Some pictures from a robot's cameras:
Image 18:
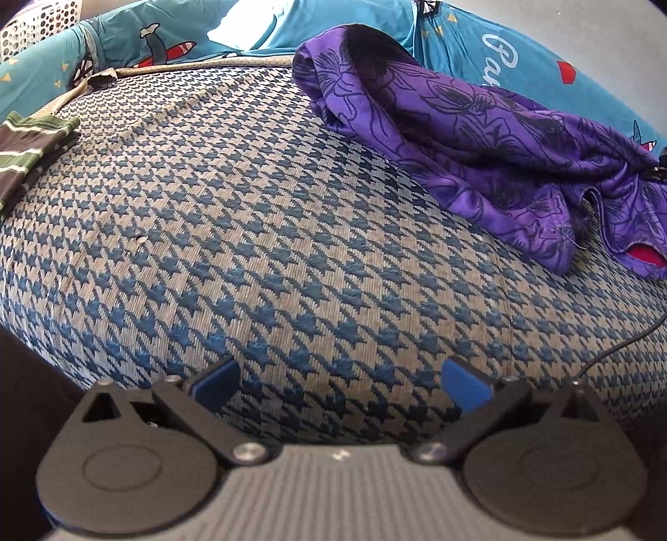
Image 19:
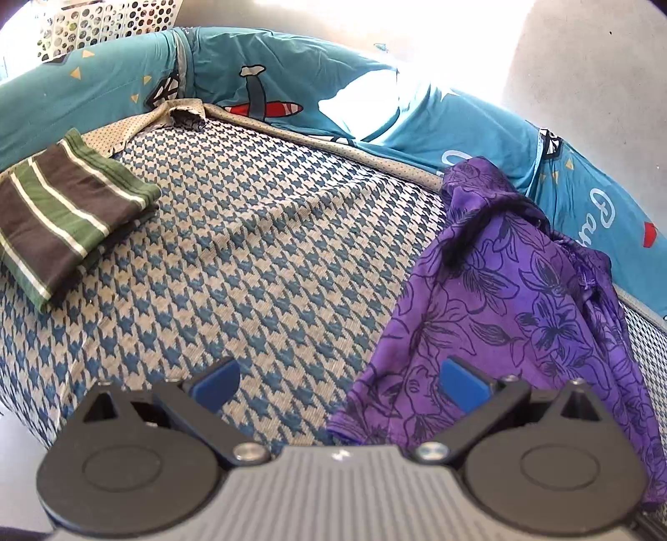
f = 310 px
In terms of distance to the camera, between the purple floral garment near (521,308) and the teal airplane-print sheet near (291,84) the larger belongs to the teal airplane-print sheet.
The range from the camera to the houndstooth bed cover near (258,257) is 29 cm.
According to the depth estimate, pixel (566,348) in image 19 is 28 cm from the camera.
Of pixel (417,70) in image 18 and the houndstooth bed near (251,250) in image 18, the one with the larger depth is pixel (417,70) in image 18.
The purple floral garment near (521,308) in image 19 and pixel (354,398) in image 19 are 21 cm apart.
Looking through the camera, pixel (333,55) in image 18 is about 22 cm away.
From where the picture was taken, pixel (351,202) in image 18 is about 25 cm away.
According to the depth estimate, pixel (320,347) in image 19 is 25 cm from the camera.
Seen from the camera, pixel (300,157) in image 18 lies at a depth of 28 cm.
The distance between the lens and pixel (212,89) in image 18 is 34 cm.
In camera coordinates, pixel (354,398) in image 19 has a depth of 21 cm.
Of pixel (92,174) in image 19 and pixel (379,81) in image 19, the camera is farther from pixel (379,81) in image 19.
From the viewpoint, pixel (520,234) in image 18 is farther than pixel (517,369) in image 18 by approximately 5 cm.
